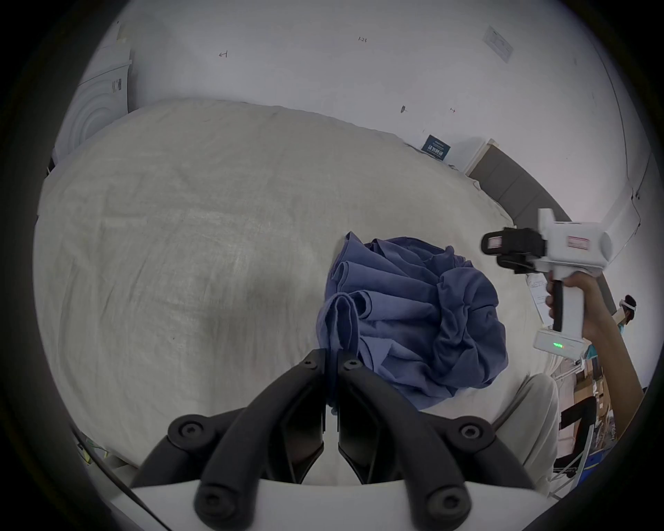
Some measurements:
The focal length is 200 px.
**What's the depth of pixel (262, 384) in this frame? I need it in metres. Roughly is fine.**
0.15 metres

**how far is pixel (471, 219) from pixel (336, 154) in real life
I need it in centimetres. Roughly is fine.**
46 centimetres

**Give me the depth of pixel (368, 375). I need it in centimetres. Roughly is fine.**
8 centimetres

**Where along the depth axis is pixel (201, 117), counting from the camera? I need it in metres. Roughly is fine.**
0.42 metres

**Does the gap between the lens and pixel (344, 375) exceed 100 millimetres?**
no

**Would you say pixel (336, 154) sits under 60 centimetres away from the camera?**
yes

